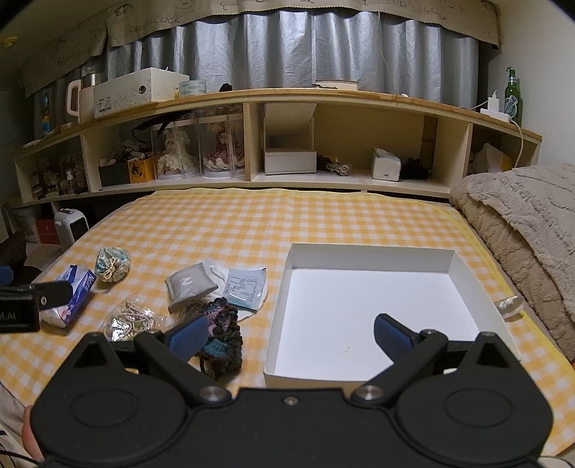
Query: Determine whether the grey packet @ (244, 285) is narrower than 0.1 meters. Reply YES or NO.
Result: YES
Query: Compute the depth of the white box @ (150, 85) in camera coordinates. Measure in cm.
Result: 61.0 centimeters
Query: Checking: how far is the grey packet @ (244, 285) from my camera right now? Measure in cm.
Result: 43.5 centimeters
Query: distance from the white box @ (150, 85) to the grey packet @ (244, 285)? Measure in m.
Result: 0.680 meters
